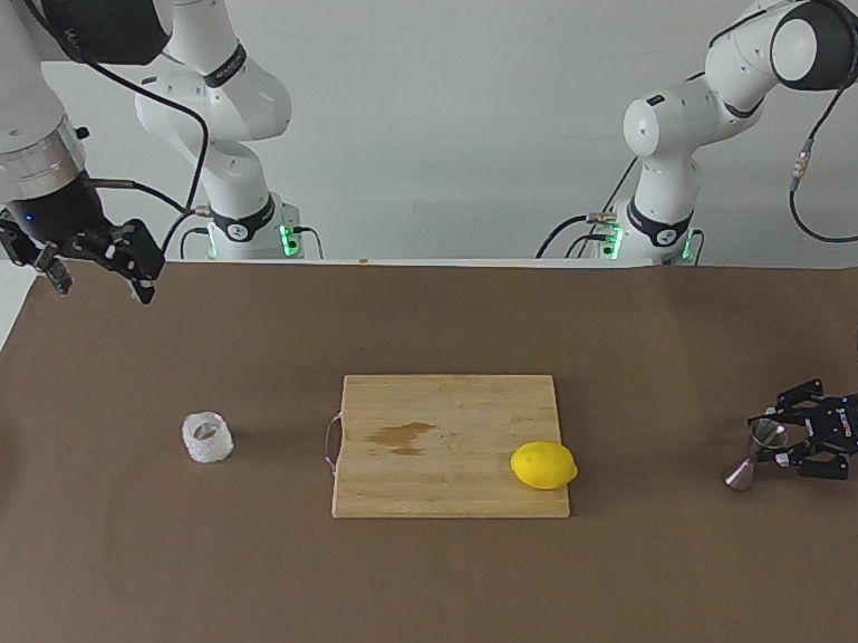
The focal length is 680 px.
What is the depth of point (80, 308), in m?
1.175
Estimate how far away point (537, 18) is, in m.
1.501
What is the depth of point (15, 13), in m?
0.493
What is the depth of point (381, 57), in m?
1.577
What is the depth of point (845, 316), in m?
1.185
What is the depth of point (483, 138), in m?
1.758
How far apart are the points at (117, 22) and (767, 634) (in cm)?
94.9
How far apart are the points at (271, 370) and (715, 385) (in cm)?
71.2
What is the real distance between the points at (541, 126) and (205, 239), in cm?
89.3
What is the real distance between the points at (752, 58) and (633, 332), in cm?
43.2
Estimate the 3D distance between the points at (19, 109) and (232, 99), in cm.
62.1
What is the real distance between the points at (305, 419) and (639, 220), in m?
0.743
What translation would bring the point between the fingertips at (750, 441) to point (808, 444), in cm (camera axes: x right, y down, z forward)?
5.0, 0.0, -5.2
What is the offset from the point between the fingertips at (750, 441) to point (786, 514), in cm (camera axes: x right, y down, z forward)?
6.9, 10.5, 4.0
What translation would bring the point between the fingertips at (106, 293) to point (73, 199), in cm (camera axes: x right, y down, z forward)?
3.8, -6.2, -13.9
